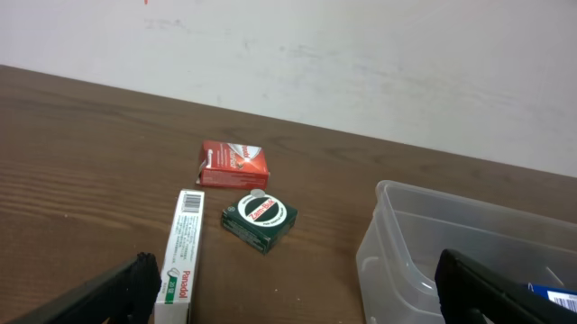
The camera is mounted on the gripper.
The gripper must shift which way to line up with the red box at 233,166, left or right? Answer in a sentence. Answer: Horizontally, the red box at 233,166 is offset from the gripper to the left.
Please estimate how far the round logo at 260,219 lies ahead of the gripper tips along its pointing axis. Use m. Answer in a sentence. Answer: Along the tool axis, the round logo at 260,219 sits beyond the tool tip by 0.189 meters.
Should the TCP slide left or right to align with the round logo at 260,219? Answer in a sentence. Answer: With respect to the fingers, the round logo at 260,219 is located on the left.
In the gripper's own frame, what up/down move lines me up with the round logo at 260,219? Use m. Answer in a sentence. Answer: The TCP, moving up or down in gripper coordinates to center on the round logo at 260,219, needs to go 0.123 meters down.
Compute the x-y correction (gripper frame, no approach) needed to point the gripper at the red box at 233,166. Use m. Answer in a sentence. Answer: The alignment correction needed for the red box at 233,166 in the gripper frame is 0.075 meters to the left and 0.099 meters down.
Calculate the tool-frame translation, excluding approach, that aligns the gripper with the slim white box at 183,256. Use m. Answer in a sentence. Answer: Aligning the claw with the slim white box at 183,256 in the end effector's frame takes 0.083 meters to the left and 0.093 meters down.
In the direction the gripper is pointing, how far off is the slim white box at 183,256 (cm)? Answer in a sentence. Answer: In the pointing direction, the distance still to close between the jaws and the slim white box at 183,256 is 10.0 centimeters.
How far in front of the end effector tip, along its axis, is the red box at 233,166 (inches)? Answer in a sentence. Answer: Along where the gripper points, the separation between its tips and the red box at 233,166 is 10.6 inches.
